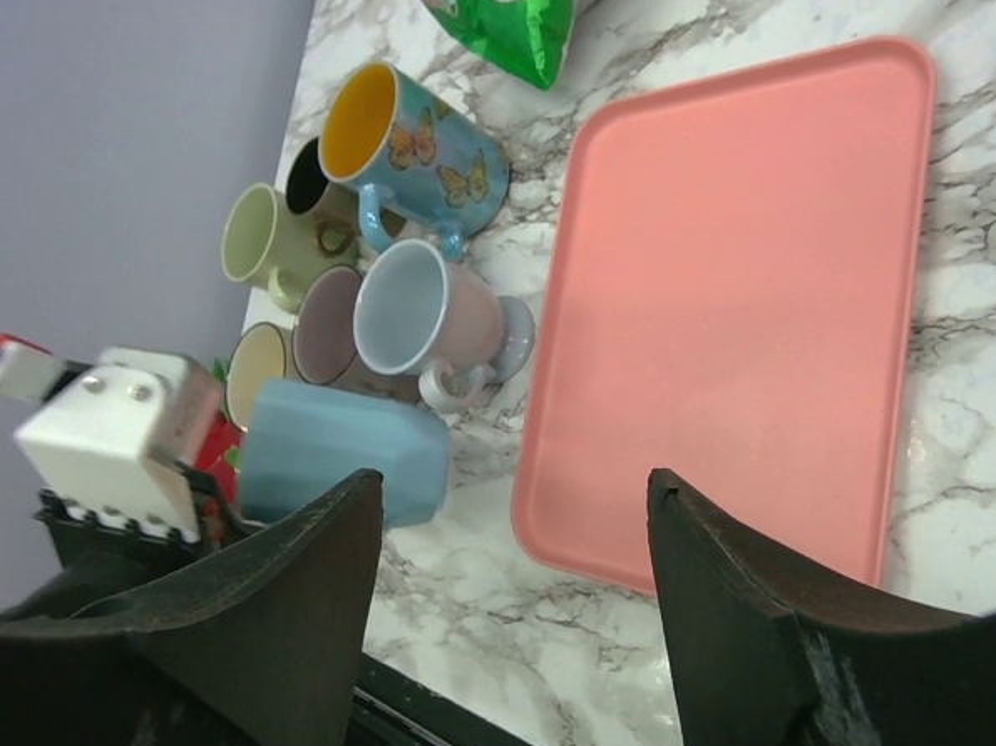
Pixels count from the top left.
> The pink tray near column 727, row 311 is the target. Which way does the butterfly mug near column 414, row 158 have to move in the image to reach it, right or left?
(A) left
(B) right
B
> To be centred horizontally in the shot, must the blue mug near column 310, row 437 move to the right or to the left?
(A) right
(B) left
A
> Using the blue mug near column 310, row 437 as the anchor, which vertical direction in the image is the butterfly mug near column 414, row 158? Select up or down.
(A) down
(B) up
B
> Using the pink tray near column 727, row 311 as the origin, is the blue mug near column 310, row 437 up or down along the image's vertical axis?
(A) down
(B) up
A
